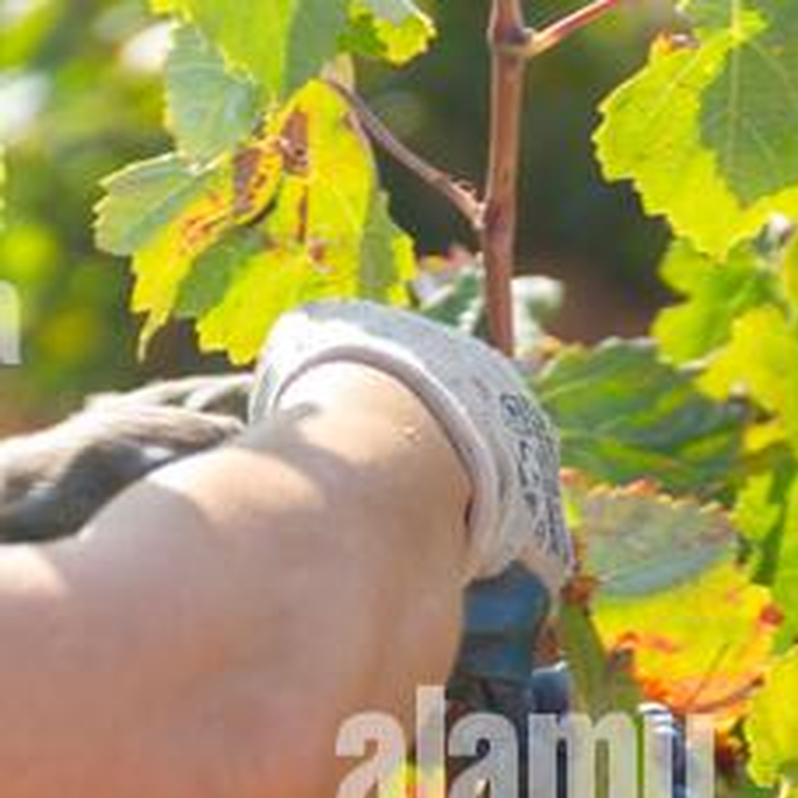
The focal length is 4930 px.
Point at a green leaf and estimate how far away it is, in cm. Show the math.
Location: (260, 229)
Endpoints: (110, 250), (383, 194)
Apparent size = √((383 - 110)² + (250 - 194)²) = 279 px
Physical size ≈ 8.4 cm
Distance from the camera = focal length · physical size / apparent size = 4930 · 8.4 / 279 = 148.4 cm
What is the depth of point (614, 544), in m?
1.443
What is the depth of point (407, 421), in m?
1.232
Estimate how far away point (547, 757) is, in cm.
134.3
